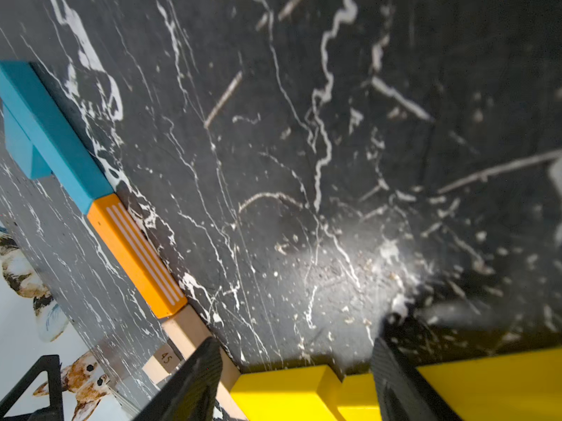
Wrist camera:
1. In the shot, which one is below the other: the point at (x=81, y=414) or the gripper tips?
the point at (x=81, y=414)
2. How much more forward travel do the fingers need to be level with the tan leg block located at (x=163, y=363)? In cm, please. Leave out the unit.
8.2
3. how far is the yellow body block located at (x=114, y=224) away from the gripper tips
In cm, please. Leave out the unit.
14.2
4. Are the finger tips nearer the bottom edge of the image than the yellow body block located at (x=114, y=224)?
yes
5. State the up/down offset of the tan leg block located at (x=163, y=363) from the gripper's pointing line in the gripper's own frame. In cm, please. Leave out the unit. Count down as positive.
+13.8
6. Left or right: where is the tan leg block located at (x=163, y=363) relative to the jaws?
left
